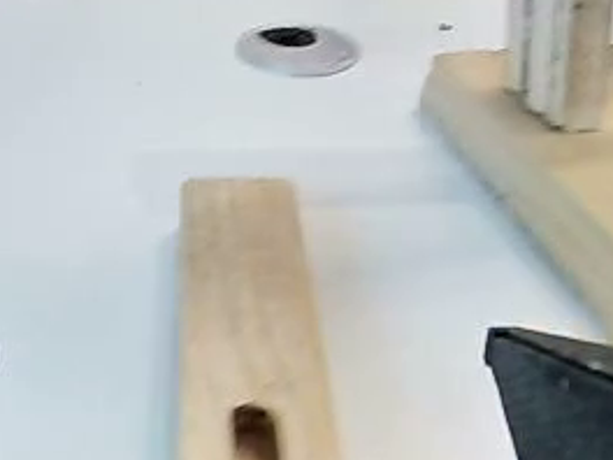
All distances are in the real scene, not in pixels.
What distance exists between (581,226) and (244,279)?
107 millimetres

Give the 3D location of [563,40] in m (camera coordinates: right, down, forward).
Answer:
(0.082, -0.060, 0.244)

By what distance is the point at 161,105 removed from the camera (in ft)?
0.98

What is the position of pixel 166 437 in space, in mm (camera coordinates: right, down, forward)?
(-34, 50, 164)

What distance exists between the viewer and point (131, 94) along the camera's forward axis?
0.30 m

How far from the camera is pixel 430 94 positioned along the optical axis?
30.2 centimetres

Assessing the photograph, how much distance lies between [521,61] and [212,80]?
0.13 metres

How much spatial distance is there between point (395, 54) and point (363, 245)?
0.16 meters

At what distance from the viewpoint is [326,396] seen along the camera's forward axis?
0.15 m

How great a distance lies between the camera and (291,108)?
0.31 metres

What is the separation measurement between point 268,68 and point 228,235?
0.16 m

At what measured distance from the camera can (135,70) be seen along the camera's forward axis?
0.32m

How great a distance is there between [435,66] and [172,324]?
16.5 centimetres

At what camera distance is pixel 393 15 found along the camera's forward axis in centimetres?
40.7

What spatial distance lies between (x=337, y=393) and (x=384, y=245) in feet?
0.22

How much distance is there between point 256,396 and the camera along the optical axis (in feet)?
0.50

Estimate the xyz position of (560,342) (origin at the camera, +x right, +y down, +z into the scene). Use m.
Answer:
(0.032, 0.014, 0.092)

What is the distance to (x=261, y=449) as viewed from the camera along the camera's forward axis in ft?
0.48
